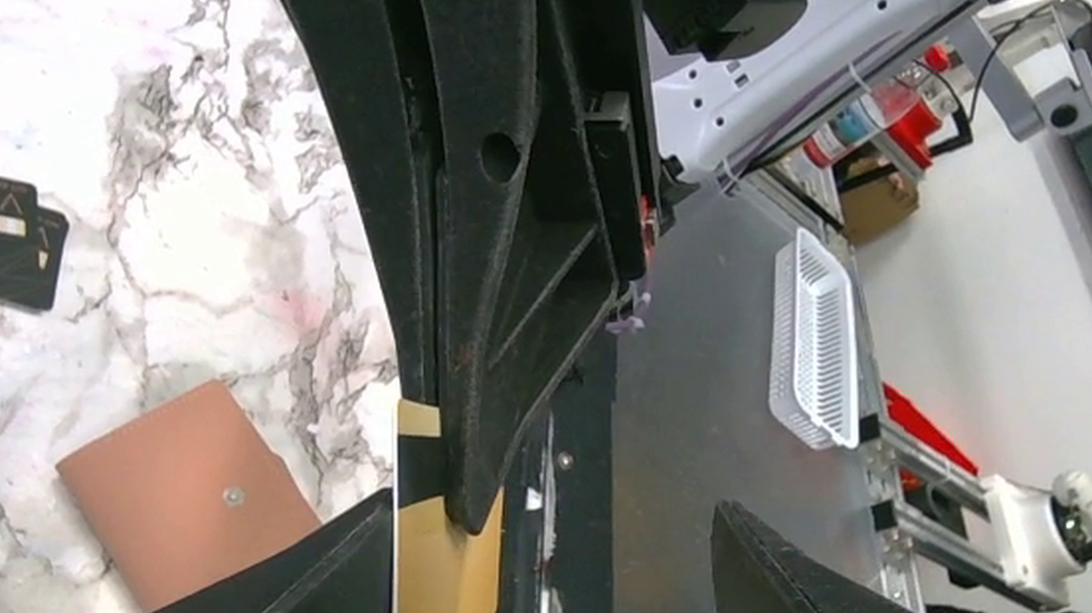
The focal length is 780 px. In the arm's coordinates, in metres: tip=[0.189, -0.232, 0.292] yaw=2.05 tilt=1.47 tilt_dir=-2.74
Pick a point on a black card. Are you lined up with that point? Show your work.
Black card: pixel (6, 246)
Where the gripper would land if lowered straight down: (459, 572)
Offset right in the image ~ -0.124 m
Offset up in the image ~ 0.194 m
Image right, in the arm's axes = (cos(yaw), sin(yaw)) = (cos(2.05), sin(2.05)) = (-0.461, 0.887)
Image up, in the arm's axes = (-sin(yaw), cos(yaw)) = (-0.887, -0.461)
Move = offset right * image right + offset up * image up = -0.124 * (-0.461, 0.887) + 0.194 * (-0.887, -0.461) = (-0.115, -0.199) m
New position = tip + move = (0.189, -0.232) + (-0.115, -0.199) = (0.074, -0.431) m
Length of the move = sqrt((-0.115)**2 + (-0.199)**2) = 0.230 m
Lined up (within 0.02 m)? 0.230 >= 0.02, so no
